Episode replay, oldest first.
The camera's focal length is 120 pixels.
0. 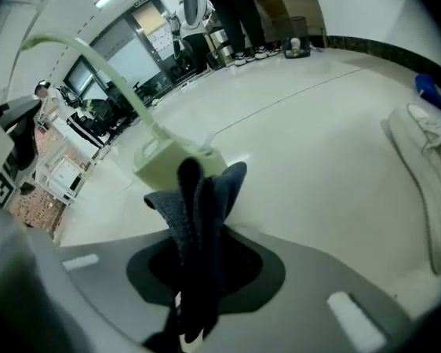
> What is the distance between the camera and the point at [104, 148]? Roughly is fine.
125 centimetres
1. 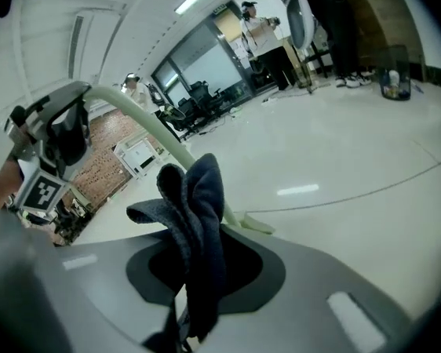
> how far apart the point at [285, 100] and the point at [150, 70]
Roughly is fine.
443 centimetres
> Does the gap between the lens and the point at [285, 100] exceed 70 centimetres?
yes
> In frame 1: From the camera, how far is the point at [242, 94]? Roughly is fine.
280 centimetres
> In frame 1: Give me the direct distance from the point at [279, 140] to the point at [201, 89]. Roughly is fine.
288 centimetres
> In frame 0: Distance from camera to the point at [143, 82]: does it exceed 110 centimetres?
yes
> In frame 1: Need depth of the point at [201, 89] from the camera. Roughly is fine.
248 centimetres
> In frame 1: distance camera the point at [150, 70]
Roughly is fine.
268 centimetres
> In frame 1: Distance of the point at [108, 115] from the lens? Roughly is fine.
276 centimetres
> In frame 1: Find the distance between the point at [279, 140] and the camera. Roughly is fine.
53 centimetres
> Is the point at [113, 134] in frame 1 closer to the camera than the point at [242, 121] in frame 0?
no
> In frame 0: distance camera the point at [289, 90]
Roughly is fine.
28 centimetres
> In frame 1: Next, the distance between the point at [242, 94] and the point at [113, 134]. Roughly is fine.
428 centimetres
